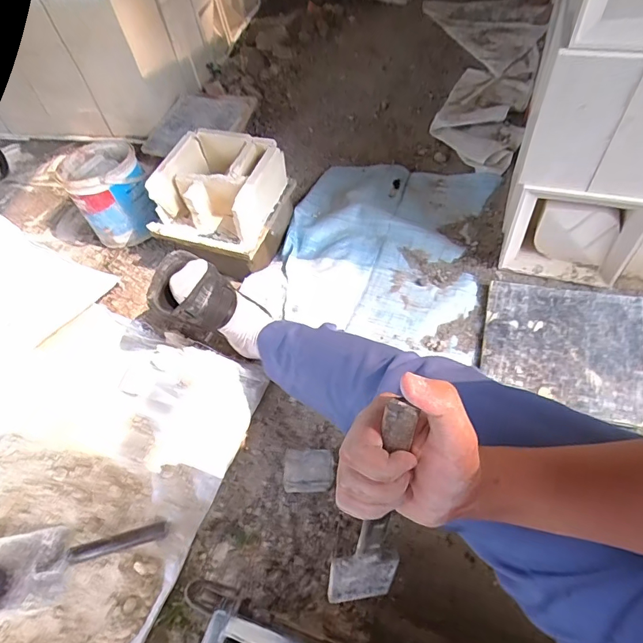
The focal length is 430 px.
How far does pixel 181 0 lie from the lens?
1275 mm

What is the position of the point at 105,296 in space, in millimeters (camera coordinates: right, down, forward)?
(-485, -56, 961)

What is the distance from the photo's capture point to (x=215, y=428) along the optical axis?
76.4 cm

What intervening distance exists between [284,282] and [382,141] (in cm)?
51.5

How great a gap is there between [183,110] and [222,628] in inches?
50.11

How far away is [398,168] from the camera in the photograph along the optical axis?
1058 millimetres

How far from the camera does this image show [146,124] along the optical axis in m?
1.29

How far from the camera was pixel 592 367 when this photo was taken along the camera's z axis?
0.73 meters

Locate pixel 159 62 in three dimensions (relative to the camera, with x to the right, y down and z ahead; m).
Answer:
(-0.455, -0.730, 1.204)

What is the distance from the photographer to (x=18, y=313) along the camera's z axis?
0.96 metres

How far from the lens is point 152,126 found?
128.2 cm

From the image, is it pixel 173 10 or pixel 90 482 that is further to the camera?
pixel 173 10

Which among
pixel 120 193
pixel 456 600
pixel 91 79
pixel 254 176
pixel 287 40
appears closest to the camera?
pixel 456 600

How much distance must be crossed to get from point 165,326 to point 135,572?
45.1 centimetres

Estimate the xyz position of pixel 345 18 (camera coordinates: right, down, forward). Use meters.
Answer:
(0.082, -1.042, 1.471)

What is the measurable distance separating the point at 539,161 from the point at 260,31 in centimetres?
117.3

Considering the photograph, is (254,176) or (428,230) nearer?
(254,176)

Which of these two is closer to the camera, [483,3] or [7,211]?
[7,211]

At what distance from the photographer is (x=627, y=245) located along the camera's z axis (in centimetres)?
75.7

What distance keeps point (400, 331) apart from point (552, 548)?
502mm

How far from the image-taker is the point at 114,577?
0.62 meters

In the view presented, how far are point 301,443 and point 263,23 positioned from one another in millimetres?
1536

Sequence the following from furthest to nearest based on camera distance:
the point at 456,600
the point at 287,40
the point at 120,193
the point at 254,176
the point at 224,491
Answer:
the point at 287,40, the point at 120,193, the point at 254,176, the point at 224,491, the point at 456,600
